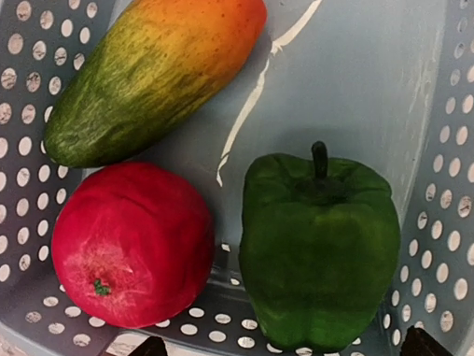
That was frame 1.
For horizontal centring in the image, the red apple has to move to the right.
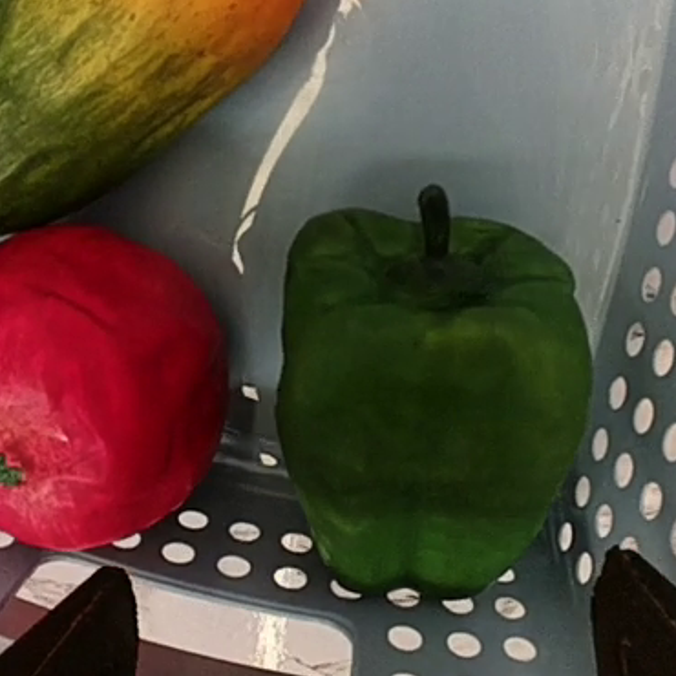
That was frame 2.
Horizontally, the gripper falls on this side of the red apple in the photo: right
